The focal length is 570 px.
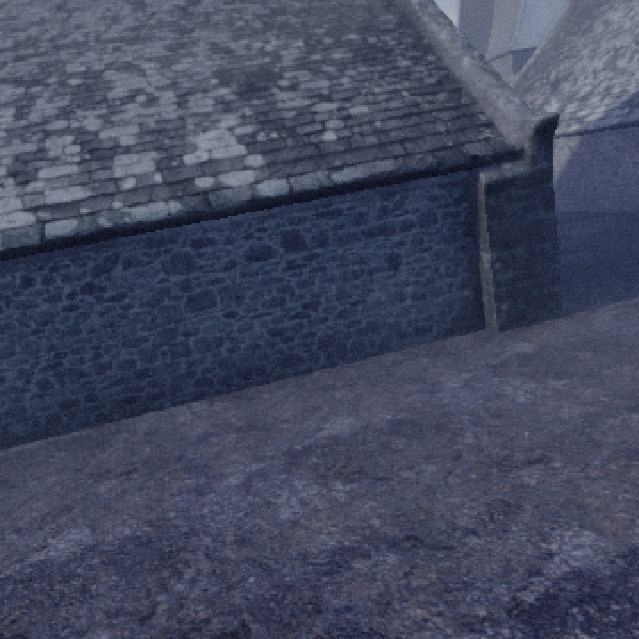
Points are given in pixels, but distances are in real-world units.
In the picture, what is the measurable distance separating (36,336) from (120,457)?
2.31m

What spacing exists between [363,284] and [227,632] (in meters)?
6.03

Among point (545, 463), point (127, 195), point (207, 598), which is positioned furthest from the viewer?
point (127, 195)

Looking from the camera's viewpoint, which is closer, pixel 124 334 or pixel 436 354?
pixel 124 334

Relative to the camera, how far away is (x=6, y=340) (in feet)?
26.5

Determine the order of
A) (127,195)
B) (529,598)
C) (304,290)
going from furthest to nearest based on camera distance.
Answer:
(304,290)
(127,195)
(529,598)

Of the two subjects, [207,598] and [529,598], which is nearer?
[529,598]

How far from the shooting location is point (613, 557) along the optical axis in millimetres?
4248

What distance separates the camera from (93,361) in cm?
845

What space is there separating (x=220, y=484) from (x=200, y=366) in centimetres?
292

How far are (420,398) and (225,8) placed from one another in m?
8.64

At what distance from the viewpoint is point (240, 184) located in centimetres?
856

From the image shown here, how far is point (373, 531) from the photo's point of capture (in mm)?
5019

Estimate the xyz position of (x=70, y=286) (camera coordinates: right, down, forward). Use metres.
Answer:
(-3.60, -0.47, 8.17)

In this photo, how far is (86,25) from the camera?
35.2 ft

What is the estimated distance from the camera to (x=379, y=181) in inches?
347

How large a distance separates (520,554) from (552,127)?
6.93 m

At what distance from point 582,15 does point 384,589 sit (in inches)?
1130

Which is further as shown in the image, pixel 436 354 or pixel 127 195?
pixel 436 354

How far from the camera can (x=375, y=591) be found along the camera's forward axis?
430cm

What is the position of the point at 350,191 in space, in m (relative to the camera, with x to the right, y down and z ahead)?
(0.47, -1.95, 8.82)

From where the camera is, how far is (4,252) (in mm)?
7707

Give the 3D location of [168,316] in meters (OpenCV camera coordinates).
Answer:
(-2.29, -0.03, 8.60)
